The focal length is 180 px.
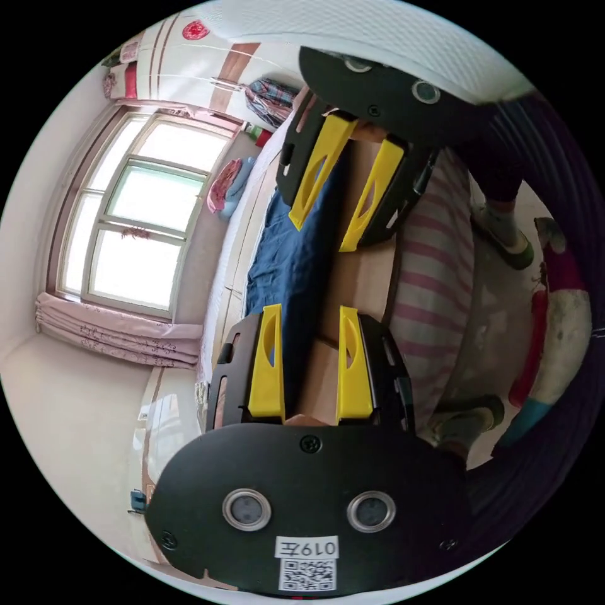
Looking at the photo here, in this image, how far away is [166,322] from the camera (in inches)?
102.18

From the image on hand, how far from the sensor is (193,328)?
112.09 inches

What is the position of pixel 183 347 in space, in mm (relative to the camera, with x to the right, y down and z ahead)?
(-2250, 743, 2785)

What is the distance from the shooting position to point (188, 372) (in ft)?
8.14

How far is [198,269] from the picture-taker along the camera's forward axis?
2.69m

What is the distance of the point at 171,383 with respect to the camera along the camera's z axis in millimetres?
2238

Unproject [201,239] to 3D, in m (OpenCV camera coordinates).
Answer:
(-1.750, -1.145, 2.562)

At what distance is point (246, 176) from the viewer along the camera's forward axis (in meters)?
2.10

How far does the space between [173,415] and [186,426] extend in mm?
319

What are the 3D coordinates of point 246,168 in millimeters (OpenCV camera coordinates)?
(-865, -2023, 2038)

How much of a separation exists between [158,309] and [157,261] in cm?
92.3

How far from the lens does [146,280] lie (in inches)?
97.15

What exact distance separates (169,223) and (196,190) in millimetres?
732

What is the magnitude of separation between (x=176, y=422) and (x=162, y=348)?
1559 mm

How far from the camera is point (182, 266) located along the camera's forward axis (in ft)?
8.44

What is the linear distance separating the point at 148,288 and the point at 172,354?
1.32 meters

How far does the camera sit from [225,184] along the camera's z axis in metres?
2.07
